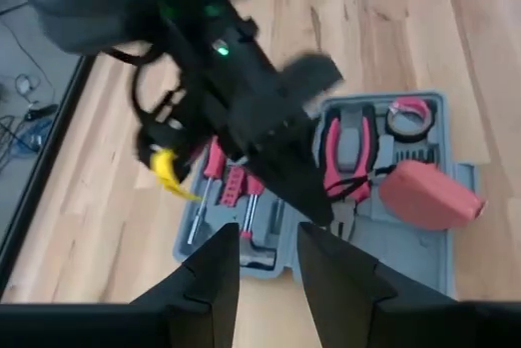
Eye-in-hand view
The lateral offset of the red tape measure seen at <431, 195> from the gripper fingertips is 135 millimeters right.
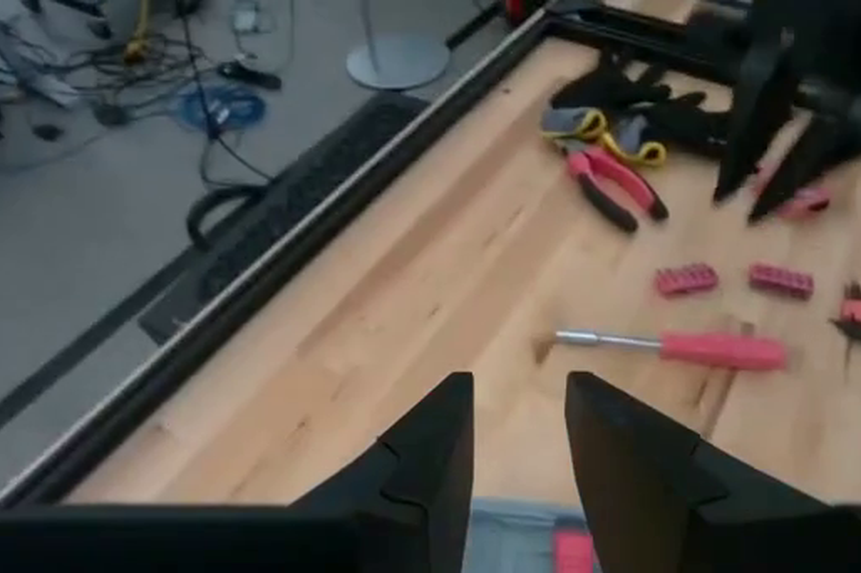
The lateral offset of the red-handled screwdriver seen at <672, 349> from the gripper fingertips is 138 millimeters right.
